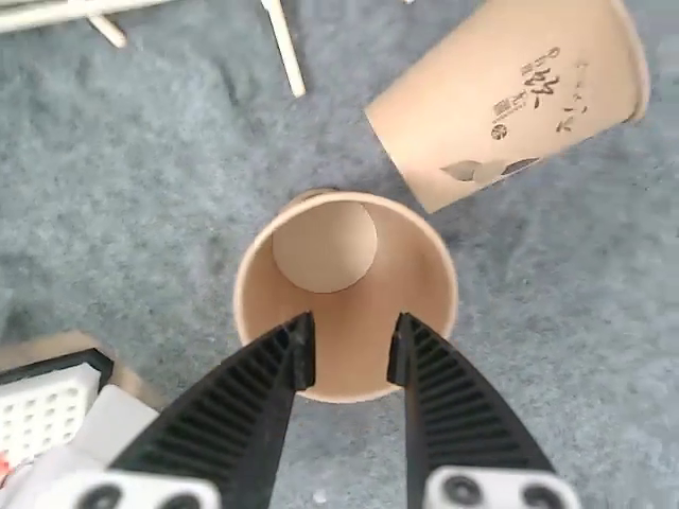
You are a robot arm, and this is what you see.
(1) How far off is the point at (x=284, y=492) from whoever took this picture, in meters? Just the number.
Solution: 0.291
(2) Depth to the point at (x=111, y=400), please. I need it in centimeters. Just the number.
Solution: 23.8
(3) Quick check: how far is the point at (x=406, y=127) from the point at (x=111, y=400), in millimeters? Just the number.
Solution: 190
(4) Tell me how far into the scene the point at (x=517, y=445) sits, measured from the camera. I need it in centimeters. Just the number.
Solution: 8.7
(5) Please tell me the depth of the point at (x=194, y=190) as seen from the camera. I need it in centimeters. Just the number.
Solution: 22.7
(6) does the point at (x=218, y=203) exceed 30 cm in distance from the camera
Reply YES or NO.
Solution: NO
